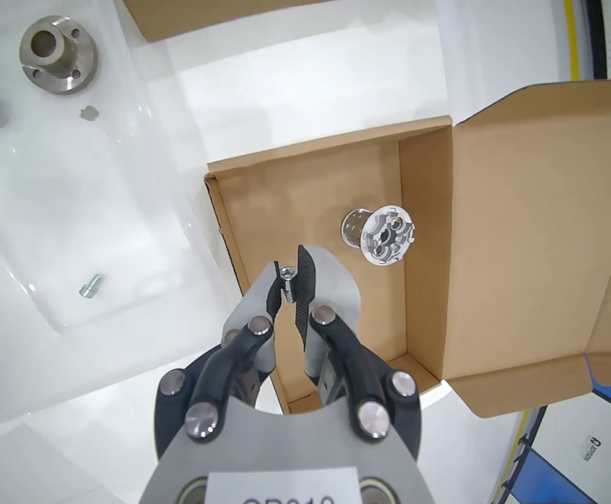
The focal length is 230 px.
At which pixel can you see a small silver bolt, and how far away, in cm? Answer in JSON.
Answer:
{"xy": [289, 282], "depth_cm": 11.5}

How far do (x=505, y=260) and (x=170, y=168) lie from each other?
366 mm

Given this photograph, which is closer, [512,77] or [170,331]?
[170,331]

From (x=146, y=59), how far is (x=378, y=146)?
226 mm

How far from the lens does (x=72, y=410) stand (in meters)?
0.25

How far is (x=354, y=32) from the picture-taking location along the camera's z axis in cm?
21.2

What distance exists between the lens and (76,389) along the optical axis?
0.24m

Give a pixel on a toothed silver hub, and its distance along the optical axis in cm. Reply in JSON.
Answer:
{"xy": [380, 236], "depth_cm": 21.4}

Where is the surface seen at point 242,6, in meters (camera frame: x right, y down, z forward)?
(-0.041, -0.192, 0.164)

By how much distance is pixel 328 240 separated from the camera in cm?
26.6

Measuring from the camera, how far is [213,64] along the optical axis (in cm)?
19.1

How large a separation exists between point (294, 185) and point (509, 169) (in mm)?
218

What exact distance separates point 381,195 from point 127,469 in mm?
481

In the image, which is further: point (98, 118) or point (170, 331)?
point (170, 331)

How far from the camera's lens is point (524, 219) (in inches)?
9.06

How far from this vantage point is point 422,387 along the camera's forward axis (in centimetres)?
30.1

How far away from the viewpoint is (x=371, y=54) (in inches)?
8.75

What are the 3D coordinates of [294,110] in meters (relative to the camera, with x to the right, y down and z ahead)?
(-0.001, -0.139, 0.219)

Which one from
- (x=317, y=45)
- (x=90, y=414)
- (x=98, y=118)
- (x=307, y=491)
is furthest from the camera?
(x=90, y=414)
